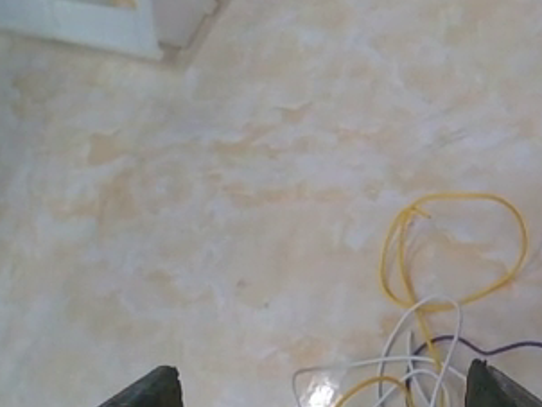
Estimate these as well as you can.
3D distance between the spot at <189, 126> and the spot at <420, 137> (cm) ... 16
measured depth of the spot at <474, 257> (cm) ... 34
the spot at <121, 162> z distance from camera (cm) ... 49
